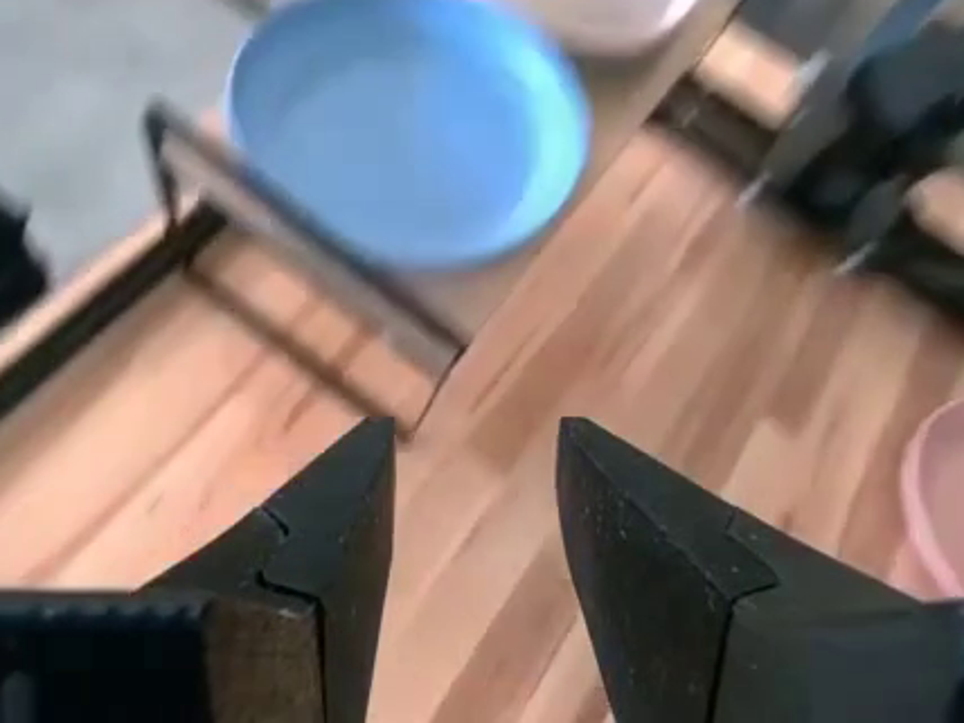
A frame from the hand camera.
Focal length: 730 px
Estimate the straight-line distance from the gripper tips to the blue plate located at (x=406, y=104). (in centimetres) The gap is 36.3cm.
